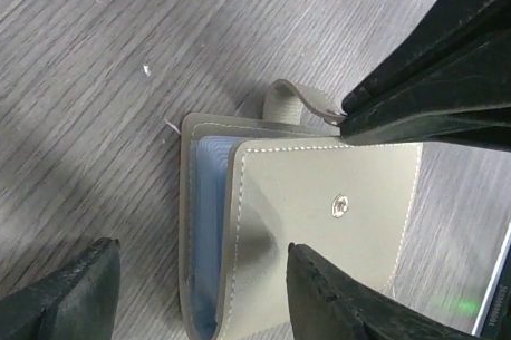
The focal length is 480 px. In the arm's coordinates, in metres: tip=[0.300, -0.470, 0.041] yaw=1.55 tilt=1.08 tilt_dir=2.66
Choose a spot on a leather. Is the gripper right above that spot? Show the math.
Leather: at (296, 167)
Going straight down, the gripper lands at: (200, 248)
Error right in the image ≈ 0.026 m
Error up in the image ≈ 0.026 m
Image right, in the arm's axes = (cos(yaw), sin(yaw)) = (cos(1.55), sin(1.55)) = (0.021, 1.000)
Image up, in the arm's axes = (-sin(yaw), cos(yaw)) = (-1.000, 0.021)
Move = error right × image right + error up × image up = 0.026 × (0.021, 1.000) + 0.026 × (-1.000, 0.021) = (-0.025, 0.027) m
Goal = tip + move = (0.300, -0.470) + (-0.025, 0.027) = (0.275, -0.443) m
Distance to move = √((-0.025)² + 0.027²) = 0.037 m
Lined up (within 0.02 m)? 0.037 ≥ 0.02, so no
